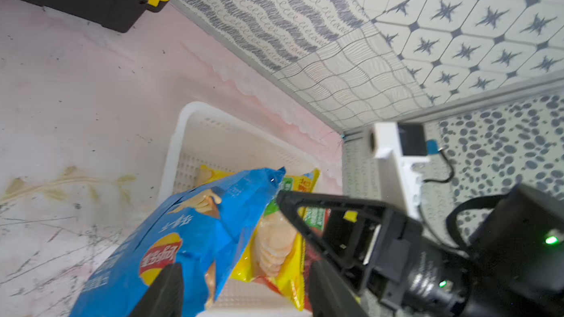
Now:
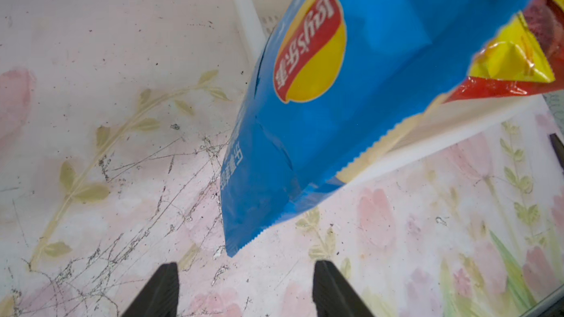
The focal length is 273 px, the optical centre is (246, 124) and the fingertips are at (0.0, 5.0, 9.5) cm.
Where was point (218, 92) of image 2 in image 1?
[126, 194]
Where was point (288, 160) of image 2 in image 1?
[125, 307]
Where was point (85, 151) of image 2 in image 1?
out of view
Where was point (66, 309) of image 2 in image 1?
out of view
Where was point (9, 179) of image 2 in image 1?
out of view
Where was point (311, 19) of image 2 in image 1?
[166, 250]
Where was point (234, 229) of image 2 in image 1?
out of view
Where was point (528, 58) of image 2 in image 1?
[295, 290]
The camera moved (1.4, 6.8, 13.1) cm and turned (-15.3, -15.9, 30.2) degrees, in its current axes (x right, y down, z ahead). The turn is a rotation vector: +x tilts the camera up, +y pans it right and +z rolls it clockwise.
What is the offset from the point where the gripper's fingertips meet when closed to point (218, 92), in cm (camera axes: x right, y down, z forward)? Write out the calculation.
Match in image 1: (126, 194)
Lens distortion: small, but non-square pixels can throw off triangulation
Estimated depth ≈ 32.1 cm
Right of the camera ≈ -3.2 cm
Down from the camera ≈ -3.5 cm
From the fingertips = (right, down, depth) - fingertips = (-3.2, -3.5, 32.1) - (0.0, 5.0, 9.5) = (-3.2, -8.5, 22.6) cm
If I closed now, would that point be between the fingertips? no
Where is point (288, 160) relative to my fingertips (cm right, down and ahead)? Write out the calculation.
Match in image 1: (125, 307)
Lens distortion: small, but non-square pixels can throw off triangulation
Estimated depth ≈ 11.1 cm
Right of the camera = (x - centre x) × depth / focal length = (288 - 246) × 11.1 / 273 = 1.7 cm
Down from the camera = (y - centre y) × depth / focal length = (160 - 124) × 11.1 / 273 = 1.5 cm
From the fingertips = (right, down, depth) - fingertips = (1.7, 1.5, 11.1) - (0.0, 5.0, 9.5) = (1.7, -3.5, 1.6) cm
If I closed now, would that point be between the fingertips? no
